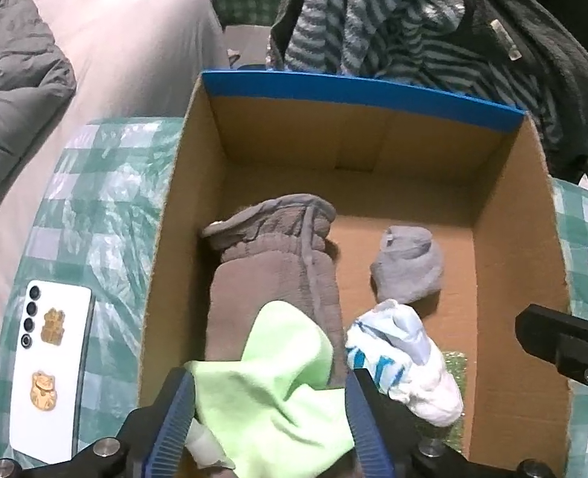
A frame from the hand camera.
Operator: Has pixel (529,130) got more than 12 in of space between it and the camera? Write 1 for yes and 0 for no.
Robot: 0
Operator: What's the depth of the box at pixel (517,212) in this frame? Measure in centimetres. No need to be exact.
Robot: Roughly 23 cm.
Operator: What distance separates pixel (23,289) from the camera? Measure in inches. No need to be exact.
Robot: Roughly 11 in.
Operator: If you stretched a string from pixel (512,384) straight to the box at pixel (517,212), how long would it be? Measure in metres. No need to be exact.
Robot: Roughly 0.12 m.
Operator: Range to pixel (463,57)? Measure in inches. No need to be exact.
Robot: Roughly 17 in.
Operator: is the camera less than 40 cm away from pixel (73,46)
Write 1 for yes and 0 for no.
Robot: 0
